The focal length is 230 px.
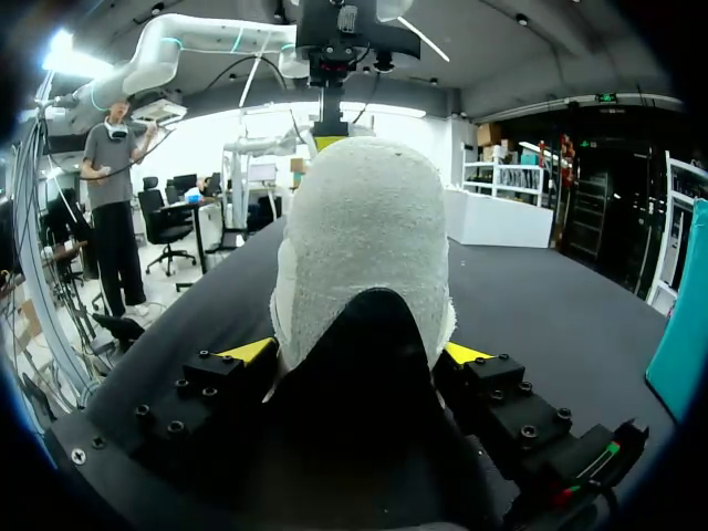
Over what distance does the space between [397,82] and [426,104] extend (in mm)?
784

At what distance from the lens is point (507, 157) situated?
10.638 ft

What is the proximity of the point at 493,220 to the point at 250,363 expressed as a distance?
0.482 meters

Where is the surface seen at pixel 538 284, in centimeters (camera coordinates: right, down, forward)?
(24.9, 3.2, 24.8)

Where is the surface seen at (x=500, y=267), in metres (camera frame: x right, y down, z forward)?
(0.222, 0.009, 0.312)

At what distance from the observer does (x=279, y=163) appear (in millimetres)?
4181

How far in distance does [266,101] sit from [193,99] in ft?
6.248

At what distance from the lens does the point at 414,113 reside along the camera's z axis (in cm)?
419.7

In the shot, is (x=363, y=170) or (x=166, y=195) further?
(x=166, y=195)

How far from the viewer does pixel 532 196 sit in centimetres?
276.9

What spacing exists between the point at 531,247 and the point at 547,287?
0.895 ft

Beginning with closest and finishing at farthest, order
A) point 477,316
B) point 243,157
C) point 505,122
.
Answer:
point 477,316, point 243,157, point 505,122

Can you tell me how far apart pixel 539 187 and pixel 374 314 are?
3.550 meters

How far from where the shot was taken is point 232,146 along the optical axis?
5.096ft

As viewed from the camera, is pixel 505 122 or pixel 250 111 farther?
pixel 250 111

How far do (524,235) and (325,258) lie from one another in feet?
1.768

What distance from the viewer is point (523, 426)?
4.0 centimetres

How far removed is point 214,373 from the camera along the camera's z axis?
0.063m

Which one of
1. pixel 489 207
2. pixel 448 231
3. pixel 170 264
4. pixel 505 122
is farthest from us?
pixel 505 122

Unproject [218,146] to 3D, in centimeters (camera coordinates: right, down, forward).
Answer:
(-295.9, -247.2, 397.9)

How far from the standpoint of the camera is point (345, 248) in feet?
0.256

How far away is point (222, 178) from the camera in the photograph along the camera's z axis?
1704 millimetres

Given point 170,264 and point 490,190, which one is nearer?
point 170,264
